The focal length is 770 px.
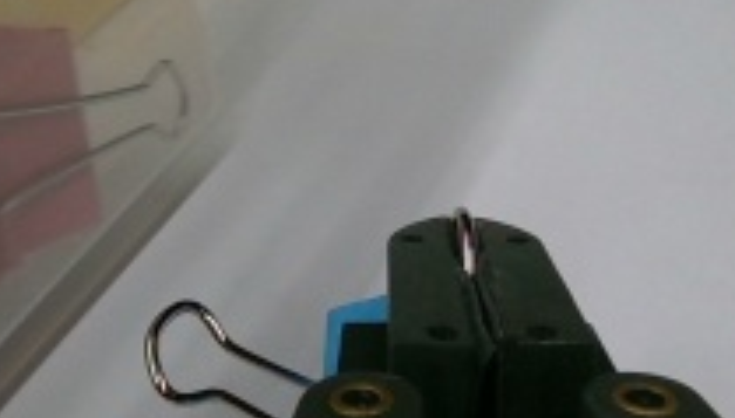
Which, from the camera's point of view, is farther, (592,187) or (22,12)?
(592,187)

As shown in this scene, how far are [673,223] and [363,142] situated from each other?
0.276 feet

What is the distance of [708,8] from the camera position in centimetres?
24.0

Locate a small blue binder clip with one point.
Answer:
(339, 324)

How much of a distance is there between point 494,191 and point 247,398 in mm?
81

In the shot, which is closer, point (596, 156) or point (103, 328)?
point (103, 328)

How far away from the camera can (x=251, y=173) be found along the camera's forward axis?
20.9 cm

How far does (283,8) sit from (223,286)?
0.112 metres

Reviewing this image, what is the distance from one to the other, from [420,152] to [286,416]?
3.26 inches

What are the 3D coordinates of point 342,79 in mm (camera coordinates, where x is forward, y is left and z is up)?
(232, 7, 38)

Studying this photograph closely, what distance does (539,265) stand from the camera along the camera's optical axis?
0.336ft

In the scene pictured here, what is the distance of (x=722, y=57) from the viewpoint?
0.224 metres

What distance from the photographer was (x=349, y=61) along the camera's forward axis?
237 mm

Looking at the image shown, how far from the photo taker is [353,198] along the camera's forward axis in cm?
20.0

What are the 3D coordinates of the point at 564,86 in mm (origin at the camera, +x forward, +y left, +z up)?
(222, -57, 35)

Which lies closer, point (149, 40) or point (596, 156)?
point (149, 40)

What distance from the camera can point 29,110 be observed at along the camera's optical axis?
144 mm

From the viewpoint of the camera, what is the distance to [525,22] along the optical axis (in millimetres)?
243
